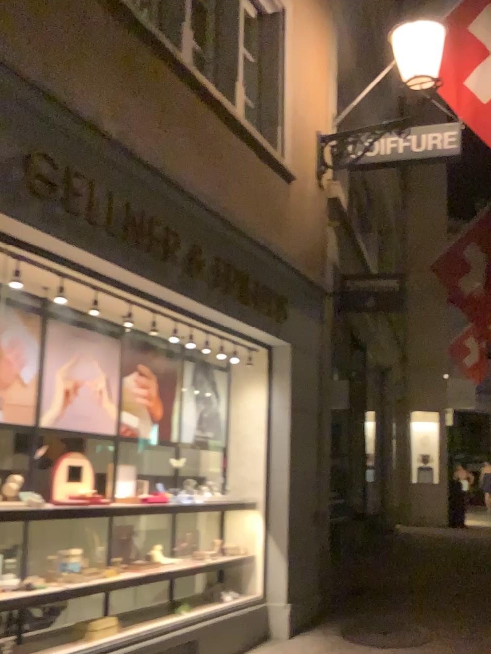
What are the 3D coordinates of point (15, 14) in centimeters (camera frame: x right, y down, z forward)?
(-101, -137, 361)

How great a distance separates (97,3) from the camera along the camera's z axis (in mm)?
4216

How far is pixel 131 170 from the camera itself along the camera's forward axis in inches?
171

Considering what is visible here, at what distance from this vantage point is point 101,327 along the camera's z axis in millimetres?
5032

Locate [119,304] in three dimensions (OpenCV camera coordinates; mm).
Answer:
(-720, -124, 4640)

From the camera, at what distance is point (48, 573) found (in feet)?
14.2

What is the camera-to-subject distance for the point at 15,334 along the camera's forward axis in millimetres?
4287

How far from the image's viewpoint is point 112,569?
15.6ft

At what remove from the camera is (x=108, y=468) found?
196 inches

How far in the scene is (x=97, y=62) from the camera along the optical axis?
4196 mm

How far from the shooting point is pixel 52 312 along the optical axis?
4.65 metres
